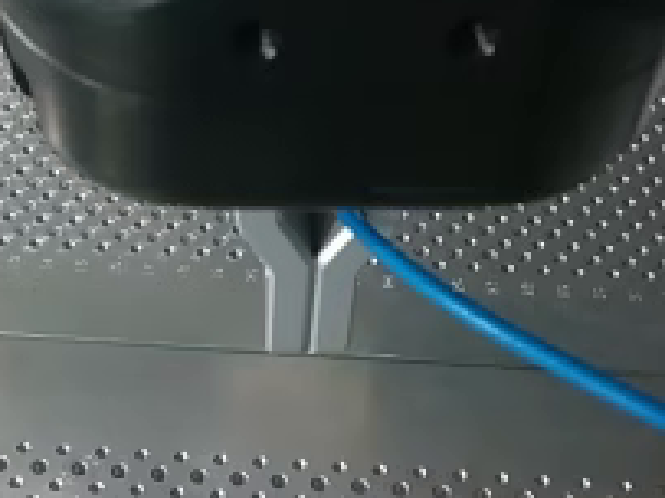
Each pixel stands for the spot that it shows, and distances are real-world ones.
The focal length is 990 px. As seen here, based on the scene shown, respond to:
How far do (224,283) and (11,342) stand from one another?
0.409 feet

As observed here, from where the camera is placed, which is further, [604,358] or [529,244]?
[529,244]

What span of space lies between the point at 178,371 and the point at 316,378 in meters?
0.074

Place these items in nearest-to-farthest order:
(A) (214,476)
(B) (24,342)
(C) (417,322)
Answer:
(A) (214,476), (B) (24,342), (C) (417,322)

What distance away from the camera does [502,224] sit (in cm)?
62.1

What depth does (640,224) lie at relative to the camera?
0.632 metres

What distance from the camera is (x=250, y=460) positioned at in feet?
1.623

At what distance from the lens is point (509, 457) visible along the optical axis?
512 millimetres

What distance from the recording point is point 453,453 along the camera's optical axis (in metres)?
0.510

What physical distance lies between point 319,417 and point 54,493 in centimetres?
14.0

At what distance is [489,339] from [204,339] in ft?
0.518

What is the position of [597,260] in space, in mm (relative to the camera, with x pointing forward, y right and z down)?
(609, 156, 7)

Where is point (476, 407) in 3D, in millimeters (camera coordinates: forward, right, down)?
(530, 75, 84)

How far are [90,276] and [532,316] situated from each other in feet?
0.830

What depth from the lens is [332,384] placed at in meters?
0.530

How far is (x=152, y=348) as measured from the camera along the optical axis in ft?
1.757

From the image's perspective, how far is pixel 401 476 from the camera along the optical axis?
19.61 inches

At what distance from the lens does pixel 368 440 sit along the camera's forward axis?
0.510 m

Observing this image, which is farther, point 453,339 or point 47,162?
point 47,162

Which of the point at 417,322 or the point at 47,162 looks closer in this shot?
the point at 417,322

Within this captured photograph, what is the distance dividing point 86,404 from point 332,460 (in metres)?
0.131

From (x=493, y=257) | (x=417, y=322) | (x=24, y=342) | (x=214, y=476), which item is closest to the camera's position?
(x=214, y=476)

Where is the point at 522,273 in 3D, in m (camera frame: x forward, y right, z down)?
(0.597, 0.110, 0.015)
